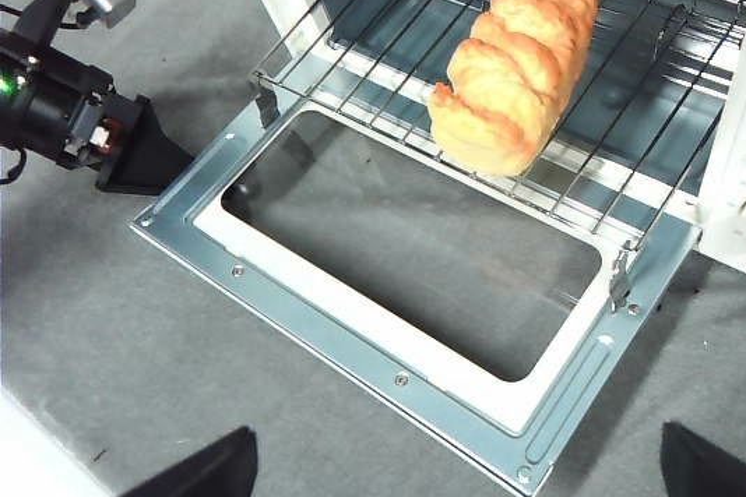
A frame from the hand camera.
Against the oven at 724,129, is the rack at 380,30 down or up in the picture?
up
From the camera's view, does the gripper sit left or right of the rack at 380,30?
right
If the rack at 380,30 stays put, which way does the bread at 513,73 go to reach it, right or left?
left
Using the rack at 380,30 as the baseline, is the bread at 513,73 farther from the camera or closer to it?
closer
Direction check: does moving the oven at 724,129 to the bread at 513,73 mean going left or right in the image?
left
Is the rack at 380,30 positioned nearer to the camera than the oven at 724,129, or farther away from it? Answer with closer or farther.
farther
